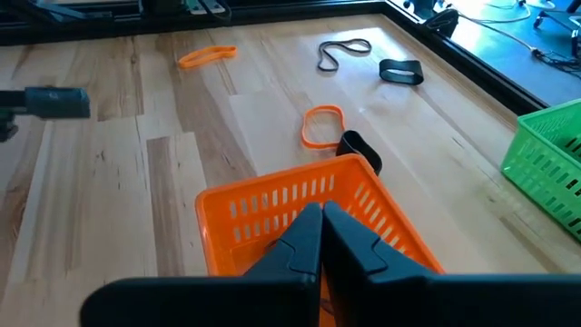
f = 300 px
The direct distance between the surface at (28, 232) and the surface at (477, 19) works out to 3.55 metres.
The range from the camera to the surface at (370, 84) is 0.37 metres.
Of the surface at (498, 48) and the orange basket at (272, 204), the one with the larger depth is the surface at (498, 48).
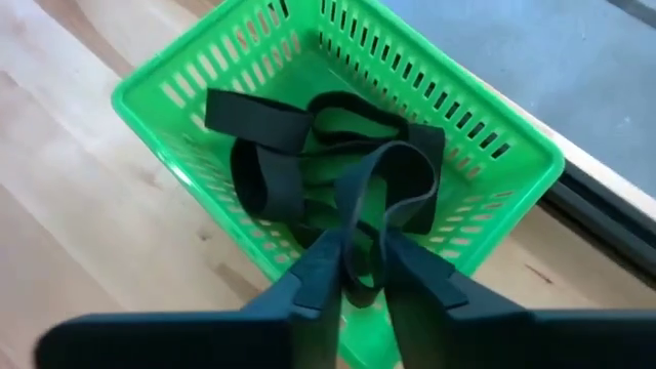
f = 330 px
The direct distance between the surface at (306, 151) and the surface at (610, 115) works out to 1.05 metres.
The range from the camera to the surface at (26, 341) is 0.17 metres.
Of the surface at (180, 94) and the surface at (32, 229), the one with the larger depth is the surface at (32, 229).
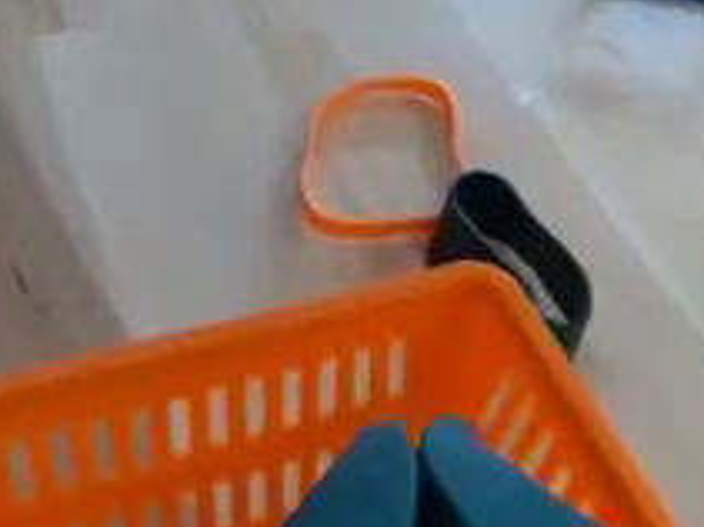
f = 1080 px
The direct distance between the surface at (1, 438) and the surface at (41, 321) works out to 0.08 metres.
The range from the camera to the orange basket at (235, 478) is 0.20 metres.
Of the surface at (368, 411) and the surface at (61, 318), the one with the larger depth is the surface at (61, 318).
